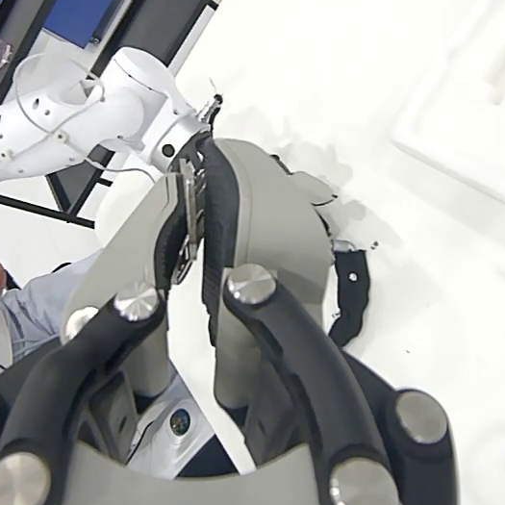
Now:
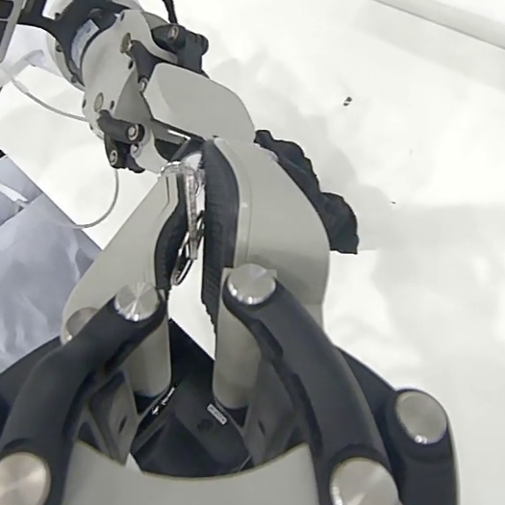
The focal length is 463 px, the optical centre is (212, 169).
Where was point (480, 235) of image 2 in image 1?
[486, 398]
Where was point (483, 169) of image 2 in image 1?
[494, 332]
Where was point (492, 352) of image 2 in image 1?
out of view
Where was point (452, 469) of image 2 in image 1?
on the gripper
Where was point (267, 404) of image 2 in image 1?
on the gripper
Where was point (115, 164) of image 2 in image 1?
hidden
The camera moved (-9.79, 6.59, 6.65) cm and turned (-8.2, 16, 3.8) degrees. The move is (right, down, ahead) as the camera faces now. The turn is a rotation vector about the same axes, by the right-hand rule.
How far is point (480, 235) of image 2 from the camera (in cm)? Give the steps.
Match in image 1: (486, 398)
Lens distortion: too large to triangulate
Estimated depth ≈ 37.4 cm
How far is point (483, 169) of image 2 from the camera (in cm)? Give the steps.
Match in image 1: (494, 332)
Lens distortion: too large to triangulate
Estimated depth ≈ 38.0 cm
